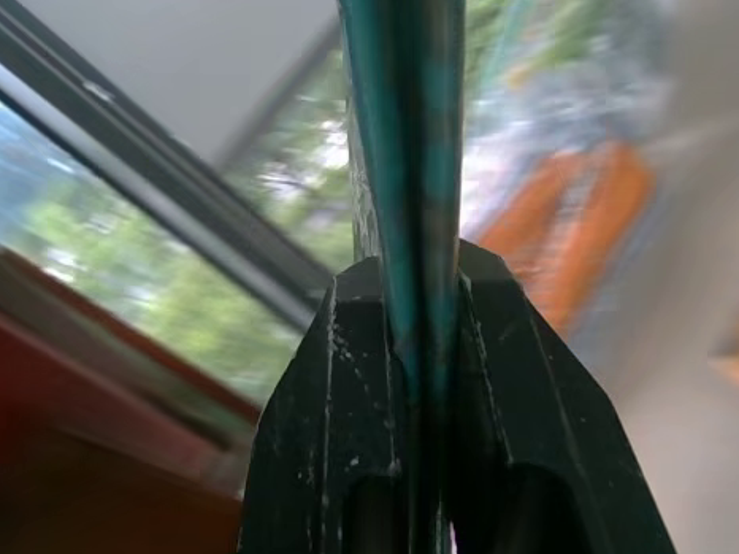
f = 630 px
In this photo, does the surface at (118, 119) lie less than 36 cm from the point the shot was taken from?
No.

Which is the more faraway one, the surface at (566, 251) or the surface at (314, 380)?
The surface at (566, 251).

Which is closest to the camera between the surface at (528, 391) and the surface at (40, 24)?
The surface at (528, 391).

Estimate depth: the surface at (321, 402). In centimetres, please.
6.3 cm.

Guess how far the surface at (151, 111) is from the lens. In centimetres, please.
75.9 cm.

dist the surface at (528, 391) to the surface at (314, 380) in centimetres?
2.2 cm.

